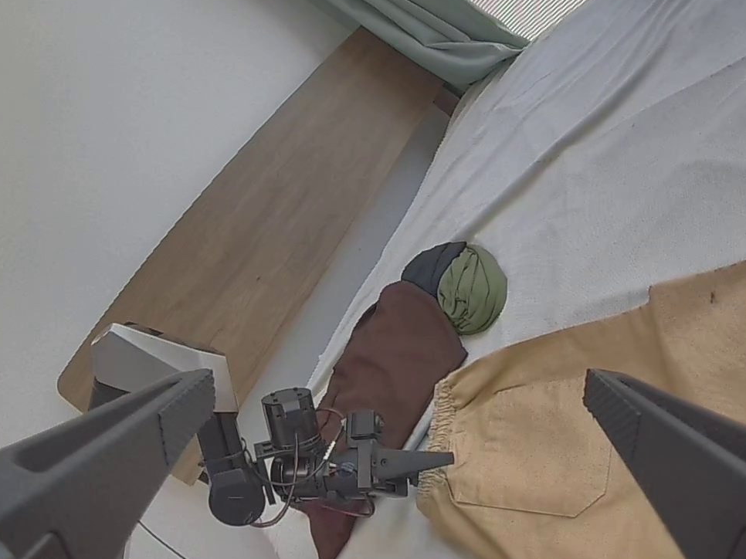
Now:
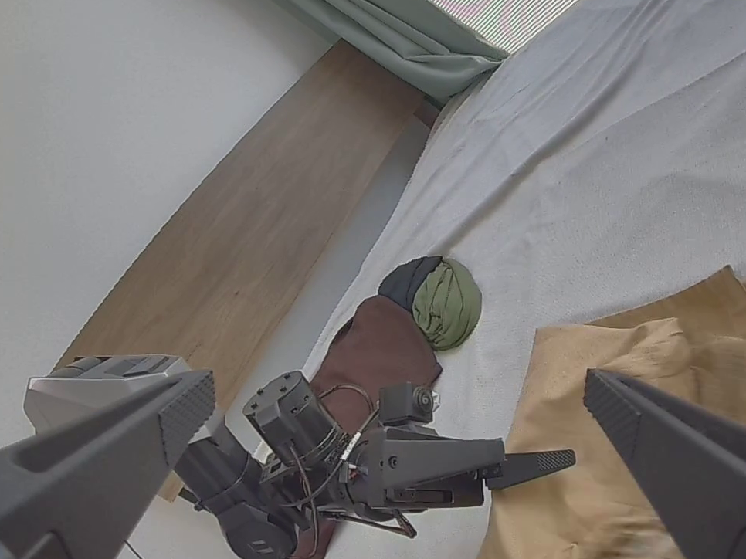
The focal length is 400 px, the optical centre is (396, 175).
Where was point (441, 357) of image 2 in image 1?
[466, 342]
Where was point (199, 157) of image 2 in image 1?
[220, 144]
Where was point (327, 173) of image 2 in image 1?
[347, 160]
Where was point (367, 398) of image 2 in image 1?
[391, 381]
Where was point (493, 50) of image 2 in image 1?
[514, 37]
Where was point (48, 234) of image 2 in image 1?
[70, 220]
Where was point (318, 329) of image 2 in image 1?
[340, 314]
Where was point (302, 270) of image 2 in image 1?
[323, 256]
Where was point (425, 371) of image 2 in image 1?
[450, 355]
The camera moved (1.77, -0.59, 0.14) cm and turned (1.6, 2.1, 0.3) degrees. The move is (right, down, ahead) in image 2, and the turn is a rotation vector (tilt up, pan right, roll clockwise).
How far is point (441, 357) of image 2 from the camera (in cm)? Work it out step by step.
In image 1: (466, 342)
Lens distortion: too large to triangulate
Estimated depth ≈ 52.7 cm
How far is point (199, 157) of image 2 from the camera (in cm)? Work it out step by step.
In image 1: (220, 144)
Lens distortion: too large to triangulate
Estimated depth ≈ 107.5 cm
